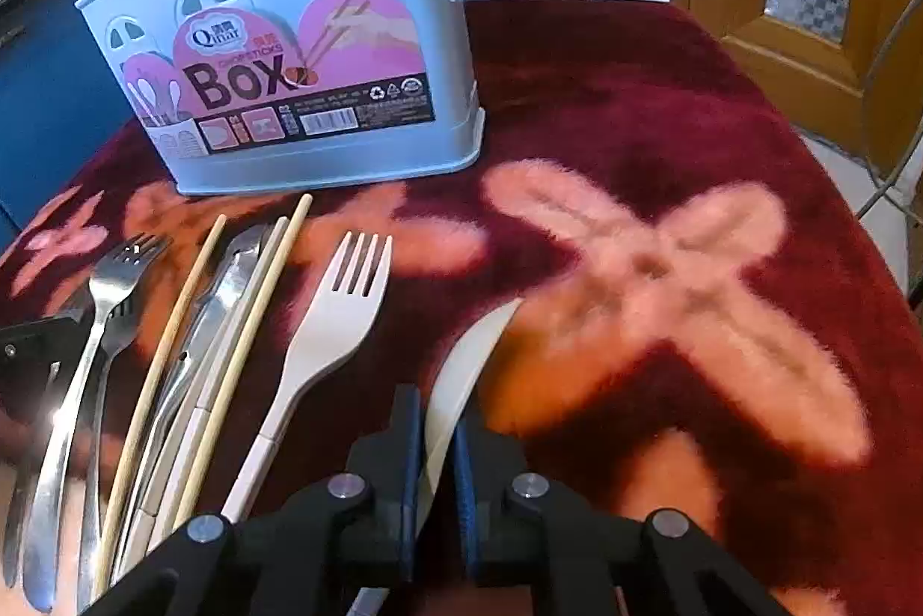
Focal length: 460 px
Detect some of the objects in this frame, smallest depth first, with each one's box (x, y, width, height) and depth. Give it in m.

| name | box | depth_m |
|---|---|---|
| wooden chopstick | [174, 194, 139, 334] | 0.112 |
| wooden chopstick | [91, 214, 136, 388] | 0.122 |
| wooden chopstick | [149, 217, 140, 332] | 0.138 |
| white fork | [221, 232, 171, 290] | 0.153 |
| metal fork | [76, 292, 65, 322] | 0.170 |

